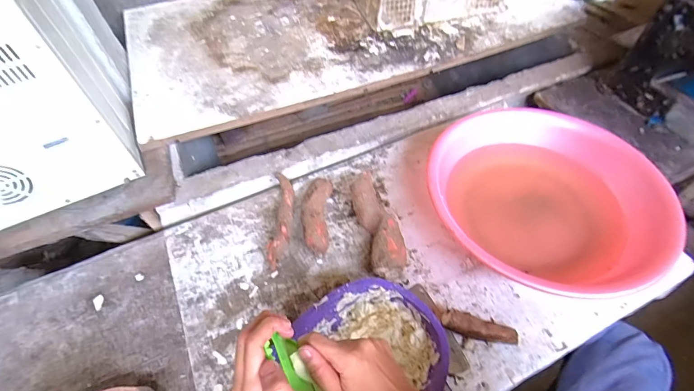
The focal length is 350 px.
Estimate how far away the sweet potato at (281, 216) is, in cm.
72.0
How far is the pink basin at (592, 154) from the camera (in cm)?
67.7
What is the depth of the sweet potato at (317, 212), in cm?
71.5
